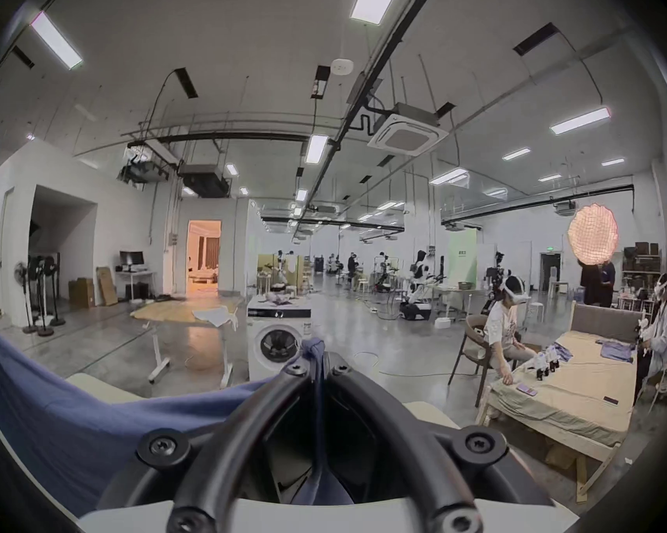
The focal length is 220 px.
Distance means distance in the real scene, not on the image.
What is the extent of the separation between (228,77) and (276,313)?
208.73 inches

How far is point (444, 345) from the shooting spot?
3.145 m

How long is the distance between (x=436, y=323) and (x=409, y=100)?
17.245 feet

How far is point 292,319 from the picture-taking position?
6.324 feet

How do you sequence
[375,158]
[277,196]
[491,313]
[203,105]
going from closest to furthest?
[491,313], [203,105], [375,158], [277,196]

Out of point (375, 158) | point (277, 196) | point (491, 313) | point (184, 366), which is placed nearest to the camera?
point (491, 313)

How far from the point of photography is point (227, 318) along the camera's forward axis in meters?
1.737

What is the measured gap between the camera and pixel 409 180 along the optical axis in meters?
7.039

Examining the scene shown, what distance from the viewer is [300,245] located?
8669 mm

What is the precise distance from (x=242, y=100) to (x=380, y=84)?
347.8cm

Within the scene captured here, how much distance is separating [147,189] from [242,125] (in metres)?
3.497

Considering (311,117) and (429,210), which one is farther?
(429,210)

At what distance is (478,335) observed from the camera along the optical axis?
168.7cm

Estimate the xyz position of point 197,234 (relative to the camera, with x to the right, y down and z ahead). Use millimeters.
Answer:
(-4335, -991, 6144)

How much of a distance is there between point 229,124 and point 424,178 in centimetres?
657.1

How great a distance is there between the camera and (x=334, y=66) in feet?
5.631

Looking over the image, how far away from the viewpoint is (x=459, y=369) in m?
2.297

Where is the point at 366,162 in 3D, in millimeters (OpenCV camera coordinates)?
(1368, -4185, 8305)

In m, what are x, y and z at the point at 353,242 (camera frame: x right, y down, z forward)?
(0.801, -0.967, 8.911)

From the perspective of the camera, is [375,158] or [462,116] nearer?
[462,116]

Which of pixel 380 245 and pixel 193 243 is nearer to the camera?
pixel 193 243

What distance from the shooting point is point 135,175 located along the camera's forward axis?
404.0 centimetres

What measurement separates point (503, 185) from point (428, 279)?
8131 millimetres
